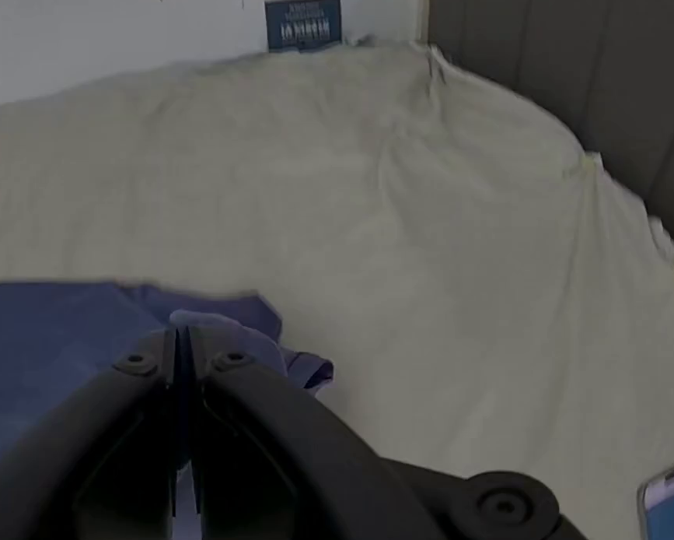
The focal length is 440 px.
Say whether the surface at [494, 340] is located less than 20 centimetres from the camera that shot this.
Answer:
No.
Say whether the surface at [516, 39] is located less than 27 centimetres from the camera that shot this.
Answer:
No.
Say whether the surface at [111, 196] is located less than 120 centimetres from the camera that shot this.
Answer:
Yes.
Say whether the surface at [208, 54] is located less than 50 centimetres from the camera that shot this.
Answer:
No.
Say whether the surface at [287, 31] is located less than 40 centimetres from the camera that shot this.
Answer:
No.
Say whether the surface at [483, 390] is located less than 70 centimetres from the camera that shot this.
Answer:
Yes.
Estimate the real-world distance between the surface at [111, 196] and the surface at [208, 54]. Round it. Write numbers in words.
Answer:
Fifty-one centimetres.
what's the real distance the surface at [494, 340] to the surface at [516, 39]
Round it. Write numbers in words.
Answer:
Fifty centimetres.
